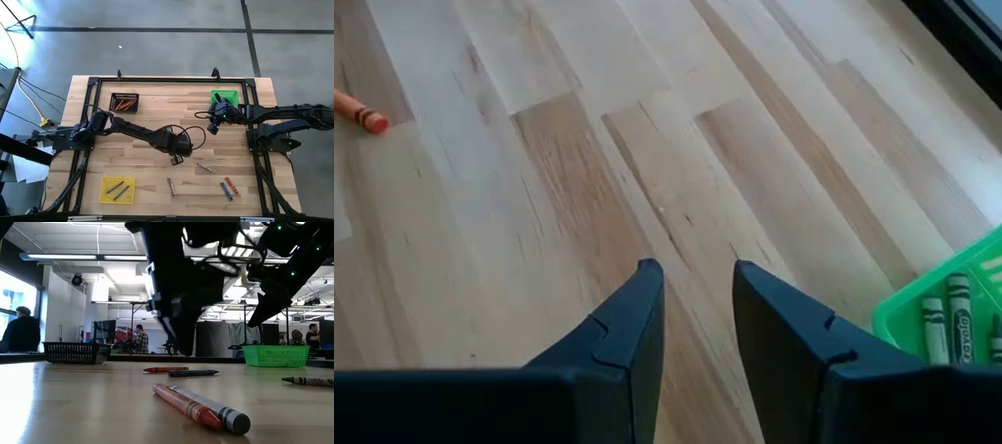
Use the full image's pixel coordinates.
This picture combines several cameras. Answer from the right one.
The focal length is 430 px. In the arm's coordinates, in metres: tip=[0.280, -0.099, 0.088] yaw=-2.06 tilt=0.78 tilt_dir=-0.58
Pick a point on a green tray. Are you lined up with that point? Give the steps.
Green tray: at (995, 297)
Spot straight below the gripper: (668, 331)
Gap right in the image: about 0.168 m
Gap up in the image: about 0.018 m
Image right, in the arm's axes = (cos(yaw), sin(yaw)) = (cos(-2.06), sin(-2.06)) = (-0.470, -0.883)
Image up, in the arm's axes = (-sin(yaw), cos(yaw)) = (0.883, -0.470)
Move = gap right * image right + gap up * image up = 0.168 * (-0.470, -0.883) + 0.018 * (0.883, -0.470) = (-0.063, -0.157) m
Target = tip + move = (0.280, -0.099) + (-0.063, -0.157) = (0.217, -0.256) m
Length of the move = sqrt((-0.063)^2 + (-0.157)^2) = 0.169 m
Lined up (within 0.02 m)? 0.169 >= 0.02, so no
